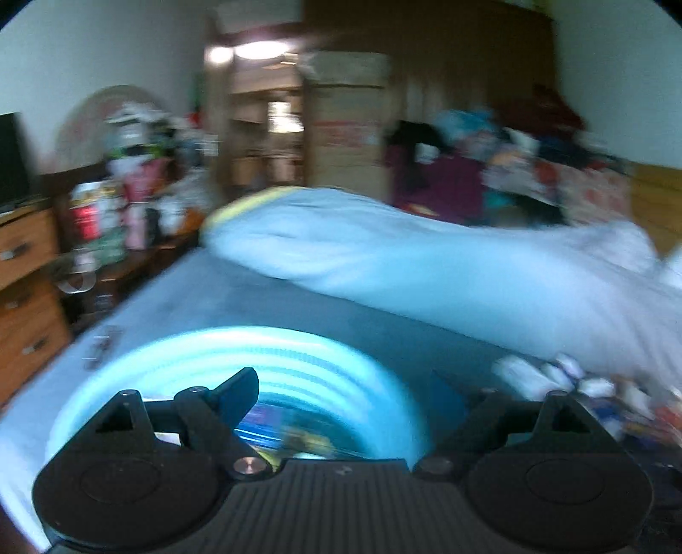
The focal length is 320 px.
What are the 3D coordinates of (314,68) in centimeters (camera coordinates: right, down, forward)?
(-18.1, -128.9, 146.4)

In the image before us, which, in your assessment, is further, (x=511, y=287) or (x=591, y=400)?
(x=511, y=287)

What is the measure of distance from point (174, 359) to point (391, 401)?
262mm

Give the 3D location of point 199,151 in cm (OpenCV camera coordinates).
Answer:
(-103.2, -101.9, 190.2)

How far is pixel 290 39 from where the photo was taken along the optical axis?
2.06 m

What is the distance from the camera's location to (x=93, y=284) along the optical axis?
1.04 meters

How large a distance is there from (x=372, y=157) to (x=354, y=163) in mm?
106

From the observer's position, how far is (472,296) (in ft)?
1.94

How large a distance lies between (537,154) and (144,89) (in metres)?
2.48

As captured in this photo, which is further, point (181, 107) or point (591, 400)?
point (181, 107)

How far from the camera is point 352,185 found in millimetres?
1644

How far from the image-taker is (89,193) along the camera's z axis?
104.3cm

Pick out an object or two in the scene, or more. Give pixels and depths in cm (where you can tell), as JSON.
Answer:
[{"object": "rolled light-blue quilt", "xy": [405, 260], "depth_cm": 65.3}, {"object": "round light-blue perforated basket", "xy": [239, 354], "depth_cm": 39.2}, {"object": "wooden dresser", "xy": [26, 273]}, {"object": "cluttered side table", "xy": [124, 213], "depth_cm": 128.4}]

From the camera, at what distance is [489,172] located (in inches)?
62.16

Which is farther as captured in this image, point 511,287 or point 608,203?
point 608,203

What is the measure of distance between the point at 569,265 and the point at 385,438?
1.772ft

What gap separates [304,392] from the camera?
0.38m

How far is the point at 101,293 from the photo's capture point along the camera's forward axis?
1090 millimetres
